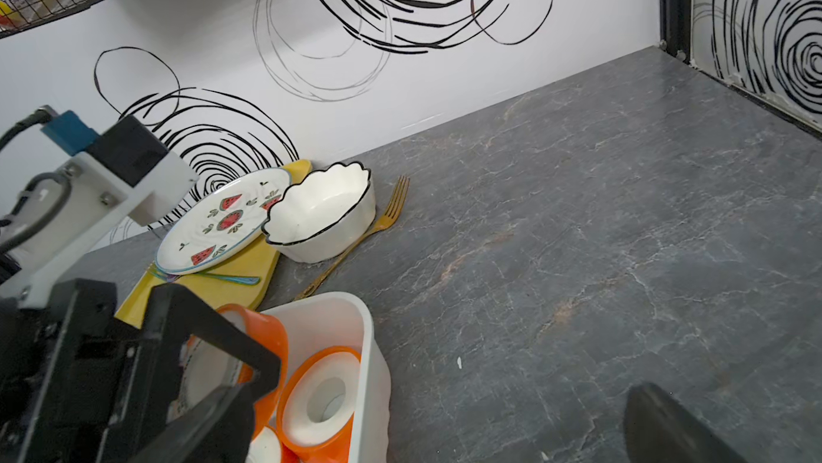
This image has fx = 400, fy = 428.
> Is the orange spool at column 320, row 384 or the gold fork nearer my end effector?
orange spool
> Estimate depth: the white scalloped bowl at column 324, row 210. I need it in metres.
0.515
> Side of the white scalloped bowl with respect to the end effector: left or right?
left
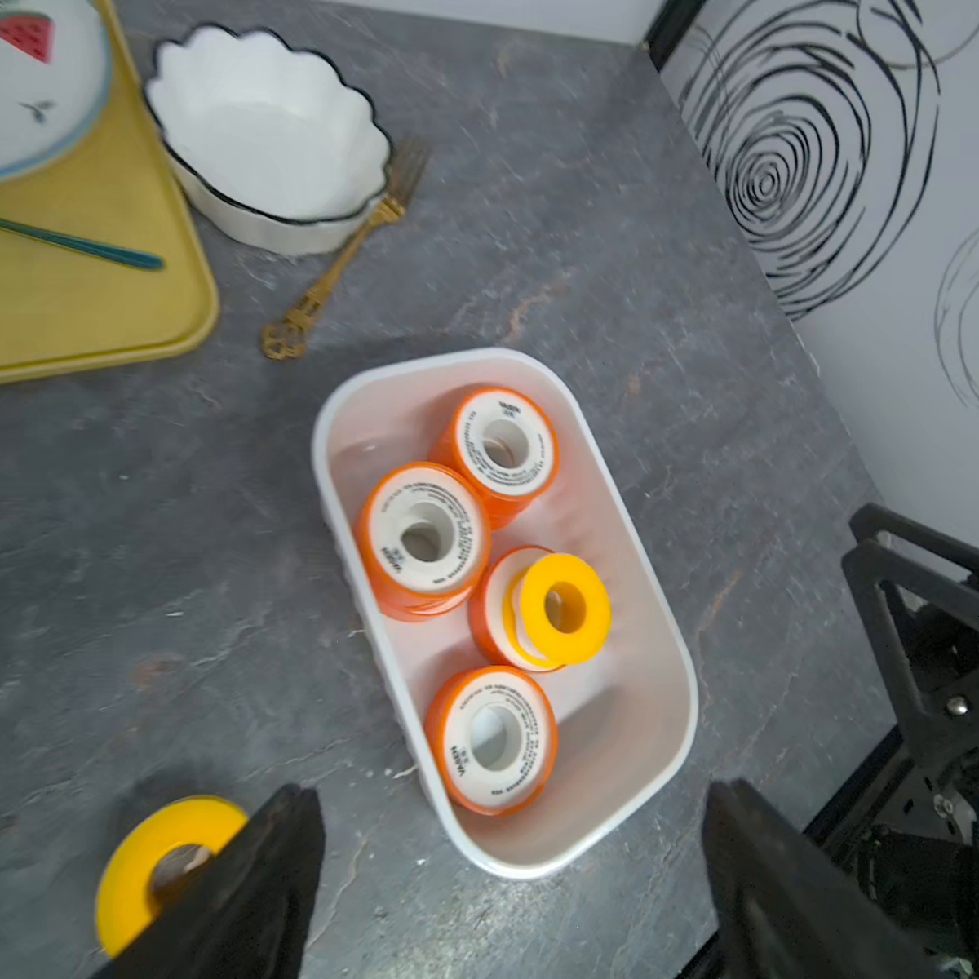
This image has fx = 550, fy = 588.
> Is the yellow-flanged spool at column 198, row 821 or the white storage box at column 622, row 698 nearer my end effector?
yellow-flanged spool
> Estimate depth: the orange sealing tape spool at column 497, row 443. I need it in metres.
0.331
